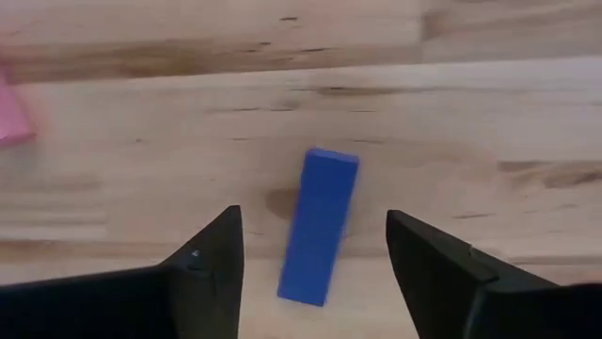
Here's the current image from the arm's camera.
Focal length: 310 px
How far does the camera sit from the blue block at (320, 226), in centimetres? 14.2 centimetres
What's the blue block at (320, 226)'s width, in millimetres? 25 millimetres
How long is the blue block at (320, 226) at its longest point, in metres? 0.077 metres
